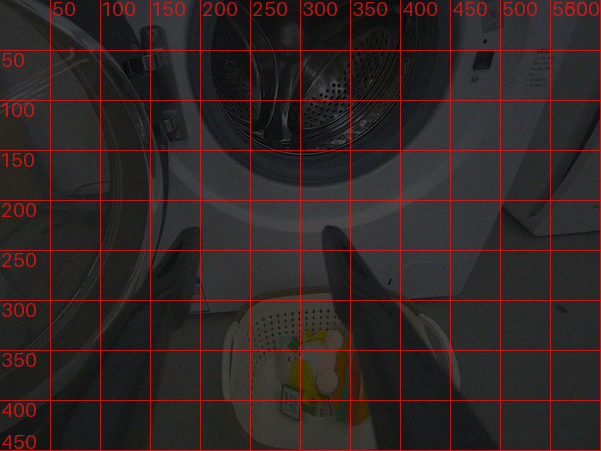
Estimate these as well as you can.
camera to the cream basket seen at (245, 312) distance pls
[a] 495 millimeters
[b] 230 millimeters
[a]

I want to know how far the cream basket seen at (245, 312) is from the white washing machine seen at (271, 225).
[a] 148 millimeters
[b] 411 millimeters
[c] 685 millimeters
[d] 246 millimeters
[a]

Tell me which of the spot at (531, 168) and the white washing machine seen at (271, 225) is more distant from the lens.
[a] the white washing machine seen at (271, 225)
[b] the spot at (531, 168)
[b]

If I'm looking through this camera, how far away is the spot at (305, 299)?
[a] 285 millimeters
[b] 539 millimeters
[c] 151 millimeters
[b]

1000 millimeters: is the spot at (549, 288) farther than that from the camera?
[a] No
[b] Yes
[a]

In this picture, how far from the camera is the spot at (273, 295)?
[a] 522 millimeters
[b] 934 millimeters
[a]

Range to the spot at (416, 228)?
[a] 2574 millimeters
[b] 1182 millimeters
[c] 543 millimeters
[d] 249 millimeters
[c]

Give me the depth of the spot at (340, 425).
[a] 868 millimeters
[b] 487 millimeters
[b]

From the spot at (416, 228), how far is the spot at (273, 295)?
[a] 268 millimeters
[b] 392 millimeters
[a]

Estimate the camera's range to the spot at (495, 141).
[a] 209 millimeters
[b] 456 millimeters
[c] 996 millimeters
[b]

